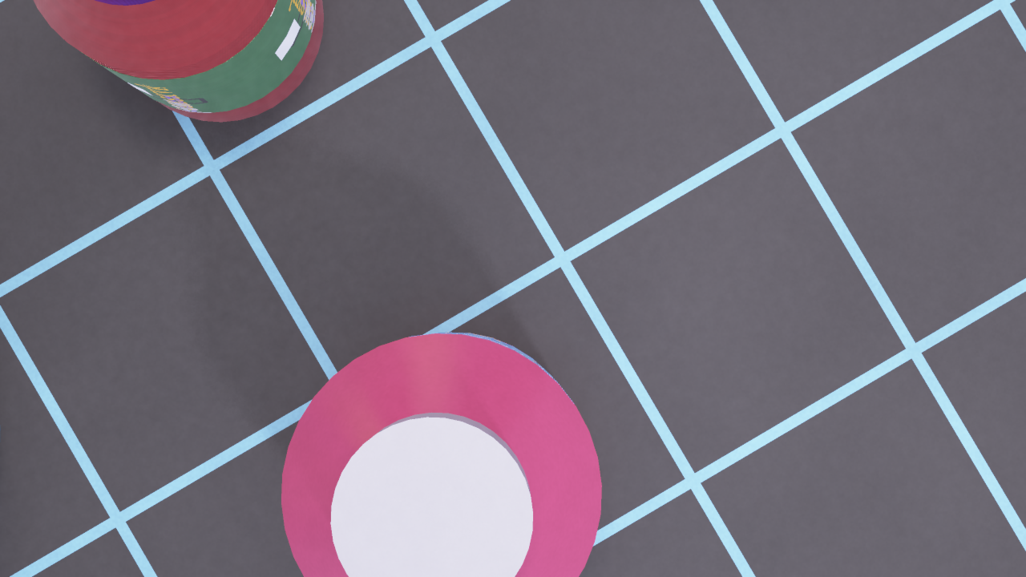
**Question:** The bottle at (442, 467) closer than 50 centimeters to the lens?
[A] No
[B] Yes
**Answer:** B

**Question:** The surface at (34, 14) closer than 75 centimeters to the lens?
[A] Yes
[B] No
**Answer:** A

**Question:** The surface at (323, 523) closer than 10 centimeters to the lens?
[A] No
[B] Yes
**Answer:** A

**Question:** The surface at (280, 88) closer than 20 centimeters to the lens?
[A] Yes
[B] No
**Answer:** B

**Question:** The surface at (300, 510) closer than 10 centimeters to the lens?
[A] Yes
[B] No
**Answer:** B

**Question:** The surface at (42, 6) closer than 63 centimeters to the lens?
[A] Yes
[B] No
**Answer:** A

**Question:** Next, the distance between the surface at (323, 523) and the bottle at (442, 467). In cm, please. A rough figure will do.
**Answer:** 3 centimeters

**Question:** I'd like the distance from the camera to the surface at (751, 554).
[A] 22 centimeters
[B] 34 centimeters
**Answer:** B

